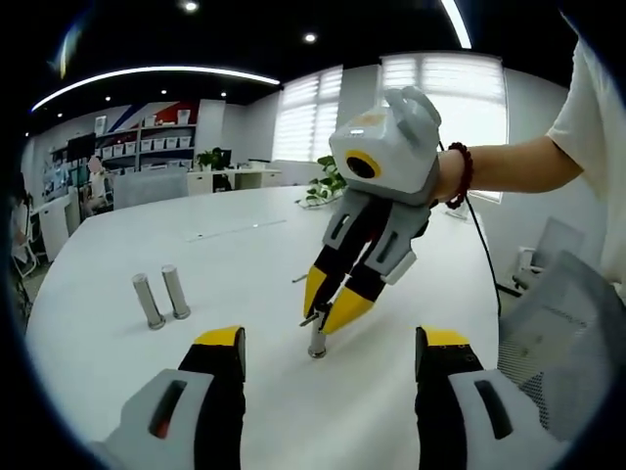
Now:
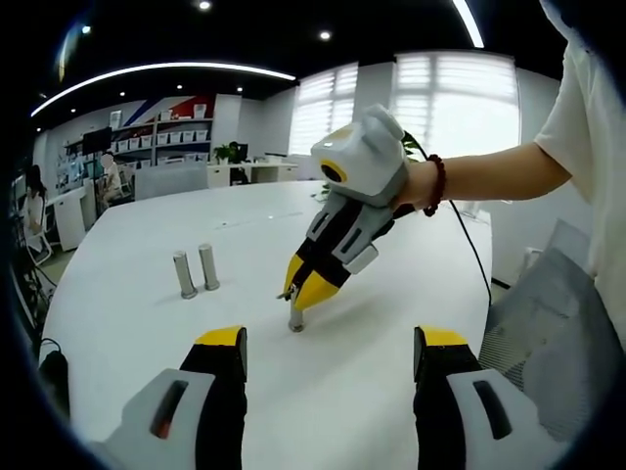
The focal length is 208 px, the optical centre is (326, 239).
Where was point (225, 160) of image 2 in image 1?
[208, 166]
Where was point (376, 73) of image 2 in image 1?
[360, 76]
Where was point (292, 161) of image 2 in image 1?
[276, 166]
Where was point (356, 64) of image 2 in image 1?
[341, 67]
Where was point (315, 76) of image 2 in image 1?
[299, 80]
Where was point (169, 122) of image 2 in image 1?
[153, 128]
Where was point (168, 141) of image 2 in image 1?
[152, 147]
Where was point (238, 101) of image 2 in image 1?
[221, 106]
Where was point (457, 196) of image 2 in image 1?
moved
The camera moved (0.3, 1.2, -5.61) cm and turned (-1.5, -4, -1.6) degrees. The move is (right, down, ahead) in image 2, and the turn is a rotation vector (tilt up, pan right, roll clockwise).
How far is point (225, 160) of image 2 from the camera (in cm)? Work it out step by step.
Match in image 1: (208, 166)
Lens distortion: too large to triangulate
Depth ≈ 283.6 cm
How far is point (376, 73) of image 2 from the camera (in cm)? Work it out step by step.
Match in image 1: (360, 76)
Lens distortion: too large to triangulate
Depth ≈ 226.6 cm
